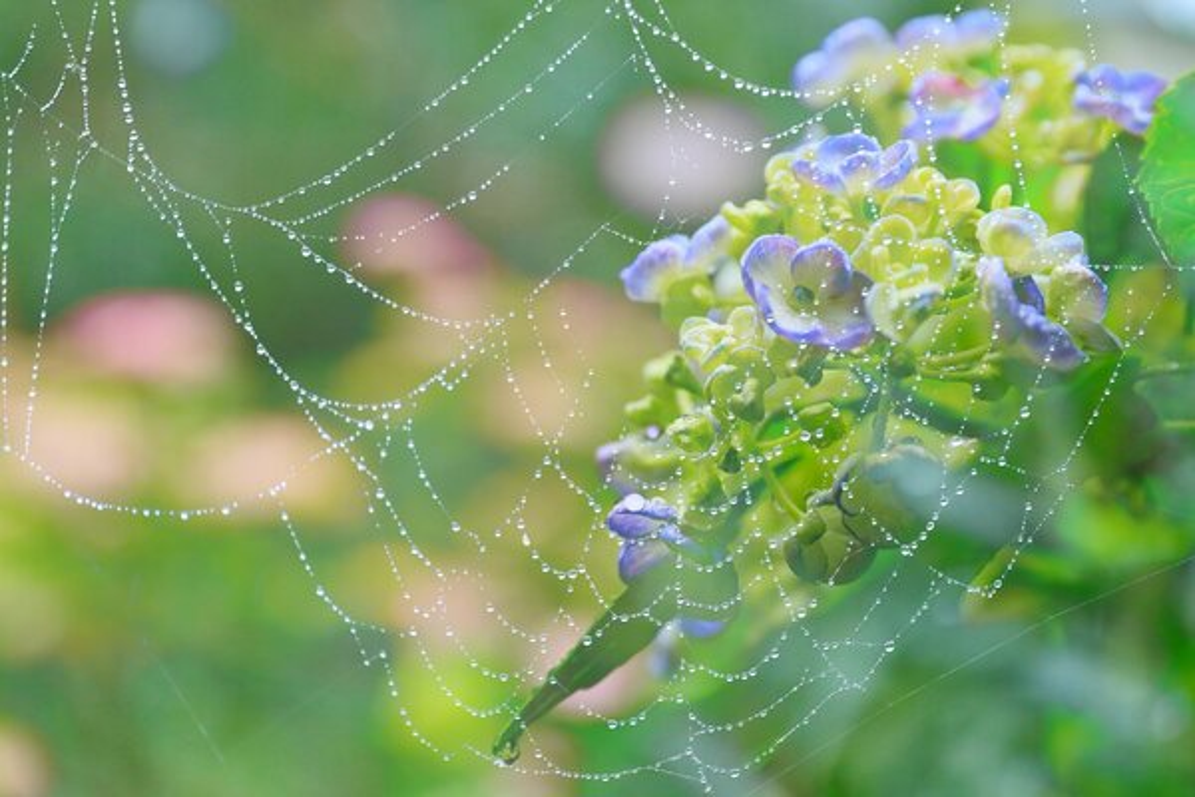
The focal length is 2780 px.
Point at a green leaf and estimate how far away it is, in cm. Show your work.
Pixel: (628, 634)
Endpoints: (494, 744), (729, 562)
Span in pixels = sqrt((729 - 494)**2 + (744 - 562)**2) = 297 px
Actual span ~ 5.4 cm
Depth = focal length * actual span / span in pixels = 2780 * 5.4 / 297 = 50.5 cm
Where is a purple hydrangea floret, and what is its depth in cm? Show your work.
Pixel: (807, 291)
Endpoints: (747, 250), (871, 335)
Span in pixels = sqrt((871 - 747)**2 + (335 - 250)**2) = 150 px
Actual span ~ 2.6 cm
Depth = focal length * actual span / span in pixels = 2780 * 2.6 / 150 = 48.2 cm
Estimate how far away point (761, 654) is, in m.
0.62
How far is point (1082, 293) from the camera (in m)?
0.48
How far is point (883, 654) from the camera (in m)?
0.61
